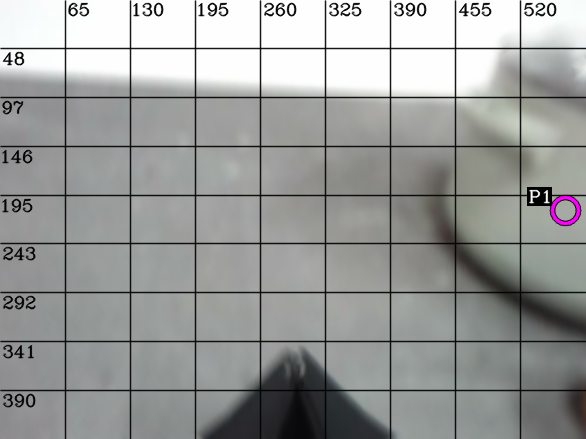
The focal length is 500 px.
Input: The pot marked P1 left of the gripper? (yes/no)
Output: No.
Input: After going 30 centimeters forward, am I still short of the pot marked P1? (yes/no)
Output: No.
